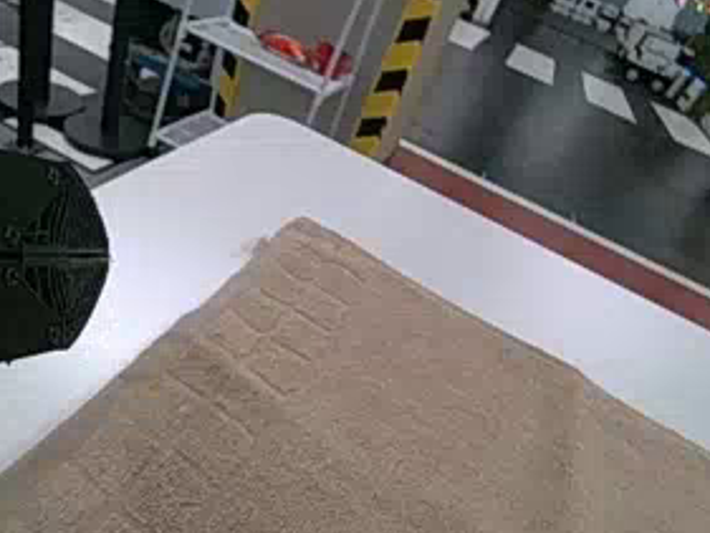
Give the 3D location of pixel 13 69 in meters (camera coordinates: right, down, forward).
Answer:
(-1.439, -0.835, 2.130)

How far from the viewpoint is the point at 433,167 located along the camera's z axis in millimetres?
2908

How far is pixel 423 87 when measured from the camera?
251.4 cm

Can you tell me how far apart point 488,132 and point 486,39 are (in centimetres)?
399.1

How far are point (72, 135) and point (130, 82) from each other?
0.631 metres

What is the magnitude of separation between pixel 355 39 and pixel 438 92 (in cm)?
246.9

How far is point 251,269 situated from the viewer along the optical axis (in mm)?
349

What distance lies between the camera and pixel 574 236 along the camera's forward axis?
2884 millimetres

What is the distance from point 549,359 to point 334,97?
1816 mm

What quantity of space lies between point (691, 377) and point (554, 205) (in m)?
2.830

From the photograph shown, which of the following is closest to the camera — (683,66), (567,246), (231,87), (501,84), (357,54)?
(357,54)

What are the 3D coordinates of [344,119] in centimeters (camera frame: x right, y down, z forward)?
(-4.4, -56.2, 209.3)

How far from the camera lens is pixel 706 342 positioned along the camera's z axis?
19.67 inches

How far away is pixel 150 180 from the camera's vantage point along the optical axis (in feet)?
1.248

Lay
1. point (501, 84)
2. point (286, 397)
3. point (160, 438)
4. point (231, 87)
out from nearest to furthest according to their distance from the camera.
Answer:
point (160, 438), point (286, 397), point (231, 87), point (501, 84)

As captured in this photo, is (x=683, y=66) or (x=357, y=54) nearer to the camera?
(x=357, y=54)

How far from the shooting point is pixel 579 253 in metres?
2.703

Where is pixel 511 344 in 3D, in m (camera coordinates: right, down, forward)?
(0.103, 0.052, 0.381)

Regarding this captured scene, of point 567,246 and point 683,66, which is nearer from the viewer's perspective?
point 567,246

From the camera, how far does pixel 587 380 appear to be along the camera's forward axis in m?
0.382

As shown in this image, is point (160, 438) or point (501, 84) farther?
point (501, 84)

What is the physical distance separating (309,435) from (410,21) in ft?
6.178

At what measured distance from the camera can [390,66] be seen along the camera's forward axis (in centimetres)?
198.3
